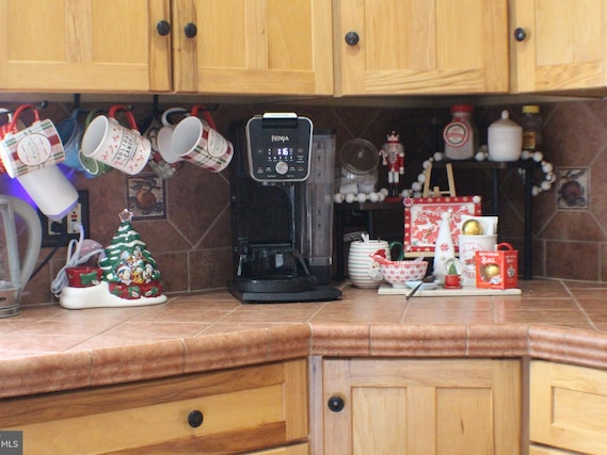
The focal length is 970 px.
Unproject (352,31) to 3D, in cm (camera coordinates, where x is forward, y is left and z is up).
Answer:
(227, -12, 46)

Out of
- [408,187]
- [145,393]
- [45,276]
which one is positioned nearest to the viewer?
[145,393]

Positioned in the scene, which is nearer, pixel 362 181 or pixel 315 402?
pixel 315 402

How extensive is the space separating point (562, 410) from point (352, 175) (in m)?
0.94

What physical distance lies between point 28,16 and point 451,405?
45.8 inches

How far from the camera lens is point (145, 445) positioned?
5.80ft

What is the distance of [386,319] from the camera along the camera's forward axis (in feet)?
6.57

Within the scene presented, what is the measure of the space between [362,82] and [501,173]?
2.08 feet

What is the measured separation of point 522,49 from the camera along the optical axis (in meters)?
2.30

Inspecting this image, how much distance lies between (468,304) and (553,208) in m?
0.58

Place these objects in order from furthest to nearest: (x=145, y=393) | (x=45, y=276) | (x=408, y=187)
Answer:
(x=408, y=187) > (x=45, y=276) > (x=145, y=393)

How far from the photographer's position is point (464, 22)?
2312 mm

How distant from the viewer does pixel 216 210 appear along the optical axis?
99.7 inches

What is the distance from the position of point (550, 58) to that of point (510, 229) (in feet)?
2.02

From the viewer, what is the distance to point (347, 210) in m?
2.63

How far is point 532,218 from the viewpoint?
2.66 meters

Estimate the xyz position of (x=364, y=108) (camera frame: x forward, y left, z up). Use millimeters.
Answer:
(2710, -170, 334)

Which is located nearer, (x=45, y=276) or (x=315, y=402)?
(x=315, y=402)

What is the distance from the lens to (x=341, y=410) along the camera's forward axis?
195 cm

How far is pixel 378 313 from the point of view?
6.79ft

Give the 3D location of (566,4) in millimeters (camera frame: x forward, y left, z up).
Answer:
(2210, -599, 507)

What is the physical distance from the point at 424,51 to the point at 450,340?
743 millimetres
